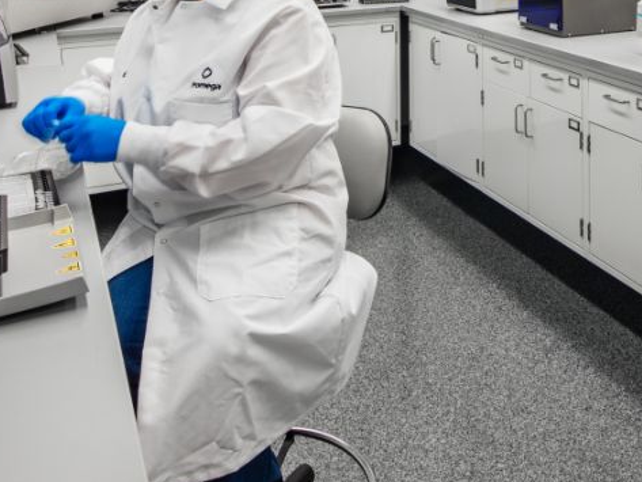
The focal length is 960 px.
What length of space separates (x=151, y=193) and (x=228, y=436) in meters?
0.40

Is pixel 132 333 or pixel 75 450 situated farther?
pixel 132 333

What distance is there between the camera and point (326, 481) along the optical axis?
206cm

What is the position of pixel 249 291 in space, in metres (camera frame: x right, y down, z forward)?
(-0.09, 0.06, 1.35)

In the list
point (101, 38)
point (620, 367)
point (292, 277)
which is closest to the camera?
point (292, 277)

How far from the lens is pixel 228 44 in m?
1.45

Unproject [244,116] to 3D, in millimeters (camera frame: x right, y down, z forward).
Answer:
(-101, -177, 1374)

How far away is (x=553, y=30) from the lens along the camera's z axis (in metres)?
3.05

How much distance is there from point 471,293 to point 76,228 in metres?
1.78

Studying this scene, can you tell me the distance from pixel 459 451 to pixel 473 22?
1875 mm

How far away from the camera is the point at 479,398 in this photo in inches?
91.8

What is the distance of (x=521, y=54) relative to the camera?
307 cm

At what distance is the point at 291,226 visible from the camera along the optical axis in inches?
56.0

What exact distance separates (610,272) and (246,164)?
1.61 m

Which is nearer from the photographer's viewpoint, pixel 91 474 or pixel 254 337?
pixel 91 474

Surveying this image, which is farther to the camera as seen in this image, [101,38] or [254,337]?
[101,38]

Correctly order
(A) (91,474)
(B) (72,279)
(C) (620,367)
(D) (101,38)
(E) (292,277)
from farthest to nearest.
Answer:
(D) (101,38) → (C) (620,367) → (E) (292,277) → (B) (72,279) → (A) (91,474)

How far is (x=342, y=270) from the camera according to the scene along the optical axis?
149 centimetres

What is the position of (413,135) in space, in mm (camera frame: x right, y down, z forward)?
(414, -471, 4246)

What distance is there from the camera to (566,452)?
80.9 inches

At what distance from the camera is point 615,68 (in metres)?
2.46

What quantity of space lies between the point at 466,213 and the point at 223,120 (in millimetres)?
2459

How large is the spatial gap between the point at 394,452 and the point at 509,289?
1.00 metres
